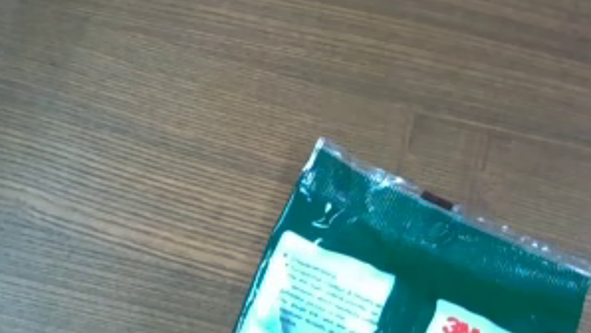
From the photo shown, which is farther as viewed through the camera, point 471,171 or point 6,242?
point 471,171

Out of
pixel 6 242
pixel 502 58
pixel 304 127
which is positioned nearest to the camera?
pixel 6 242

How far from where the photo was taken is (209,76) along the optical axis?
305mm

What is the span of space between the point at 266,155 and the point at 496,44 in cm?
13.0

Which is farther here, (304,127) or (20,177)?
(304,127)

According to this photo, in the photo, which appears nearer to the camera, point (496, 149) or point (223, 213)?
point (223, 213)

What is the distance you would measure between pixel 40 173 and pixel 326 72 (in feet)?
0.469

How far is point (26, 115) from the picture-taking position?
284mm

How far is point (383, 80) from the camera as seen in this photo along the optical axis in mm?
320

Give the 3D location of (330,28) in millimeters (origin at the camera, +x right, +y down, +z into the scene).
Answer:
(16, -68, 321)

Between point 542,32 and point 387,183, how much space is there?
11.6 cm

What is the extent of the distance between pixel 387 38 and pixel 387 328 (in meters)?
0.138

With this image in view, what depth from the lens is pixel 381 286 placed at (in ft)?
0.939

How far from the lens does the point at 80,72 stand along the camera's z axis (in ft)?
0.962

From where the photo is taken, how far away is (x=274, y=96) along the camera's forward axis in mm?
309

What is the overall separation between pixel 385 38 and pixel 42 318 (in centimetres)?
20.8

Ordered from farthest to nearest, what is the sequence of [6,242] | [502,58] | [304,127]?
[502,58]
[304,127]
[6,242]

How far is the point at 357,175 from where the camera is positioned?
30.2 centimetres

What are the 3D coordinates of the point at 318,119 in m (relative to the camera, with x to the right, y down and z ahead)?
(0.010, -0.022, 0.310)

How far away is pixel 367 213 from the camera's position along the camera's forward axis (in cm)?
29.7

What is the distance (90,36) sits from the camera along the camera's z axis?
11.72 inches

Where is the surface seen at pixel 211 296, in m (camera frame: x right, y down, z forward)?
(-0.038, 0.057, 0.283)

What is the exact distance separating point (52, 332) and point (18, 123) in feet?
0.313
